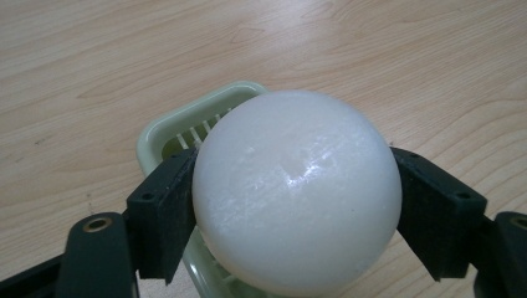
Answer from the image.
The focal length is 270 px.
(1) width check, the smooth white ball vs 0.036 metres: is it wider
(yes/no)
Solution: Yes
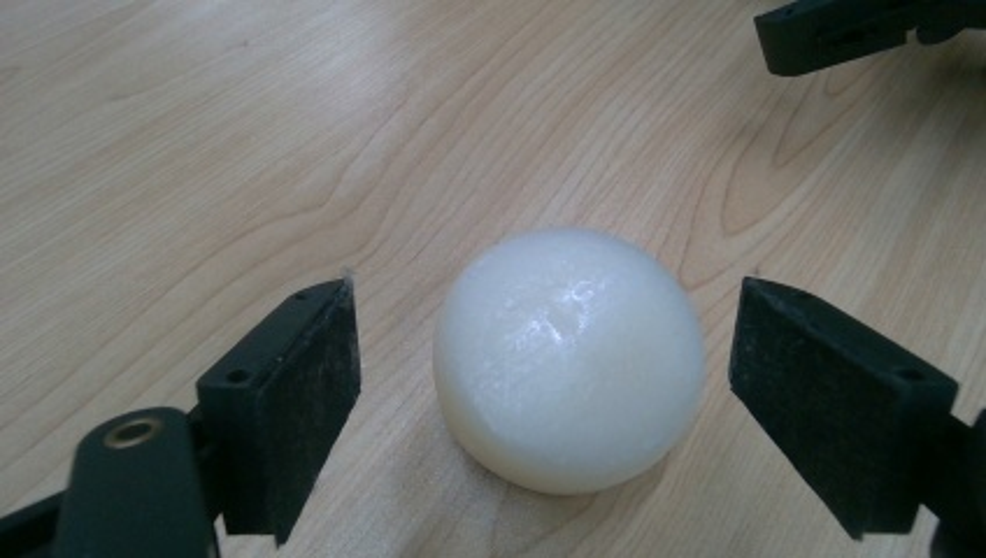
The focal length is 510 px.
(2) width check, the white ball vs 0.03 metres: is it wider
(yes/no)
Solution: Yes
